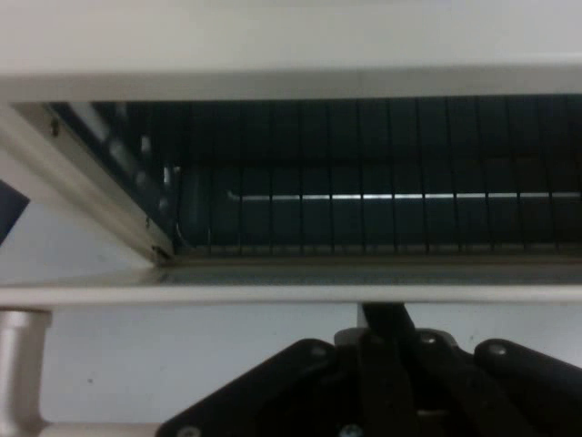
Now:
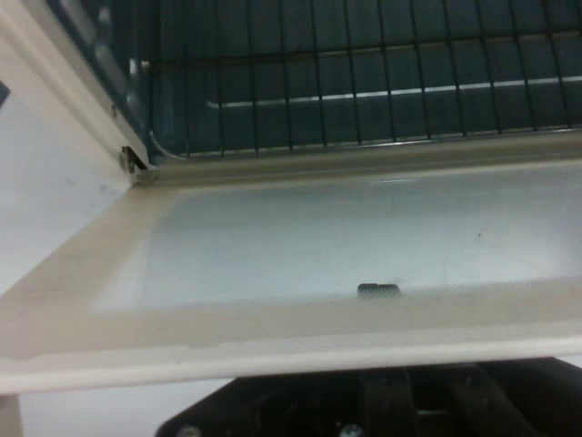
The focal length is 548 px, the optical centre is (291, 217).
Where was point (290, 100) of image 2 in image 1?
[304, 197]
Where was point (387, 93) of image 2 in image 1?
[391, 196]
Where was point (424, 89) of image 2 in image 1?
[424, 195]
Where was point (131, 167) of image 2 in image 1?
[159, 259]
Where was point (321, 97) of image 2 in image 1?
[331, 196]
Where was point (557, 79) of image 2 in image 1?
[548, 194]
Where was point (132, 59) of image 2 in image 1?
[166, 168]
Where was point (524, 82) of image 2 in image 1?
[516, 195]
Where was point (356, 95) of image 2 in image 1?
[363, 196]
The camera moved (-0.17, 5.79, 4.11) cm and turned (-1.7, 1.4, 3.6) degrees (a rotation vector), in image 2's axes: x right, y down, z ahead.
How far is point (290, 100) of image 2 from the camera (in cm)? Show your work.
Same point in image 1: (304, 197)
Lens distortion: small
Corrected for the turn = (304, 197) rotated by (1.7, -1.4, -3.6) degrees = (289, 180)
Disparity in y = 180 − 100 = 80 px
Pixels from centre = 180 − 217 = -37 px
Depth = (focal length × move down − pixels from centre × move ahead) ÷ disparity = (548 × 5.79 − (-37) × 4.11) ÷ 80 = (3172.92 − (-152.07)) ÷ 80 = 3324.99 ÷ 80 = 41.6 cm
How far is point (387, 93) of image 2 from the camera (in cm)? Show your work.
Same point in image 1: (391, 196)
Lens distortion: small
Corrected for the turn = (391, 196) rotated by (1.7, -1.4, -3.6) degrees = (375, 174)
Disparity in y = 174 − 93 = 81 px
Pixels from centre = 174 − 217 = -43 px
Depth = (focal length × move down − pixels from centre × move ahead) ÷ disparity = (548 × 5.79 − (-43) × 4.11) ÷ 81 = (3172.92 − (-176.73)) ÷ 81 = 3349.65 ÷ 81 = 41.4 cm
